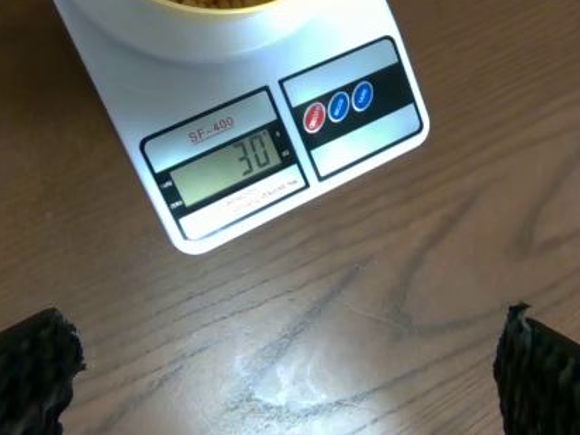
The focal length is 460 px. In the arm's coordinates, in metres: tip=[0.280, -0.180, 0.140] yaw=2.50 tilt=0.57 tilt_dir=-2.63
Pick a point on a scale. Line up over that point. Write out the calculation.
Scale: pixel (263, 103)
Going straight down, the gripper lands at: (218, 263)
Gap right in the image ≈ 0.019 m
Gap up in the image ≈ 0.079 m
Image right, in the arm's axes = (cos(yaw), sin(yaw)) = (cos(2.50), sin(2.50)) = (-0.801, 0.598)
Image up, in the arm's axes = (-sin(yaw), cos(yaw)) = (-0.598, -0.801)
Move = gap right × image right + gap up × image up = 0.019 × (-0.801, 0.598) + 0.079 × (-0.598, -0.801) = (-0.062, -0.052) m
New position = tip + move = (0.280, -0.180) + (-0.062, -0.052) = (0.218, -0.232) m
Distance to move = √((-0.062)² + (-0.052)²) = 0.081 m
Lined up already (within 0.02 m)? 0.081 ≥ 0.02, so no
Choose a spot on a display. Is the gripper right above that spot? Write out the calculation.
Display: pixel (248, 158)
Going straight down, the gripper lands at: (218, 263)
Gap right in the image ≈ 0.013 m
Gap up in the image ≈ 0.053 m
Image right, in the arm's axes = (cos(yaw), sin(yaw)) = (cos(2.50), sin(2.50)) = (-0.801, 0.598)
Image up, in the arm's axes = (-sin(yaw), cos(yaw)) = (-0.598, -0.801)
Move = gap right × image right + gap up × image up = 0.013 × (-0.801, 0.598) + 0.053 × (-0.598, -0.801) = (-0.042, -0.035) m
New position = tip + move = (0.280, -0.180) + (-0.042, -0.035) = (0.238, -0.215) m
Distance to move = √((-0.042)² + (-0.035)²) = 0.055 m
Lined up (within 0.02 m)? 0.055 ≥ 0.02, so no
